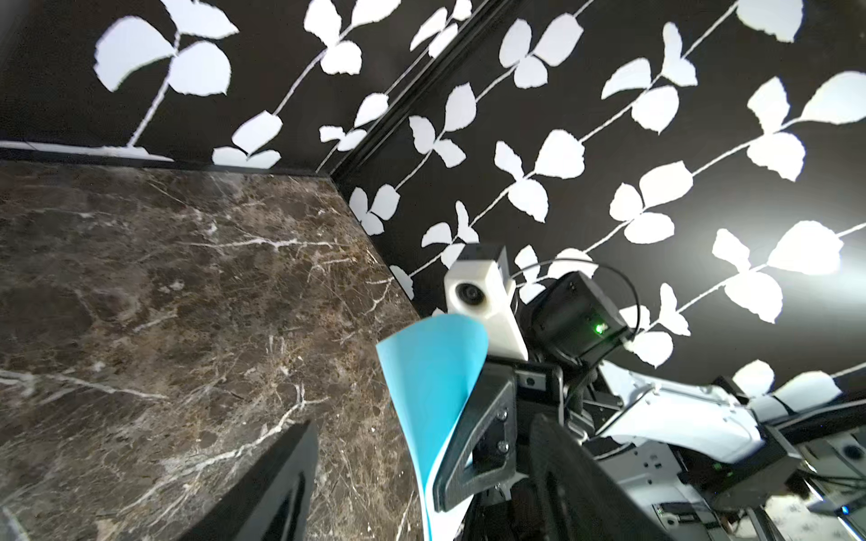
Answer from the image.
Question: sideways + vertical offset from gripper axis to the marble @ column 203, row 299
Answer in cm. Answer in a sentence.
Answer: Aligning the claw with the marble @ column 203, row 299 in the gripper's frame takes 28.1 centimetres left and 12.5 centimetres down.

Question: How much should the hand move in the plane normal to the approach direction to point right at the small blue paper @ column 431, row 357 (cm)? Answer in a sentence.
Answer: Aligning the claw with the small blue paper @ column 431, row 357 in the gripper's frame takes 0.3 centimetres right and 2.8 centimetres down.

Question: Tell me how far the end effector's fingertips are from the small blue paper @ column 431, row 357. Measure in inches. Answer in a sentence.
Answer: The separation between the fingertips and the small blue paper @ column 431, row 357 measures 2.7 inches.

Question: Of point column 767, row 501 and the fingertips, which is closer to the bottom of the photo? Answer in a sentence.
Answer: Point column 767, row 501 is nearer the bottom of the photo than the fingertips.

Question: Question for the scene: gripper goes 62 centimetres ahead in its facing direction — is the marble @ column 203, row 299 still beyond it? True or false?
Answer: false

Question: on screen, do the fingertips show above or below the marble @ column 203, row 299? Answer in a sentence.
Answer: In the picture, the fingertips are below the marble @ column 203, row 299.

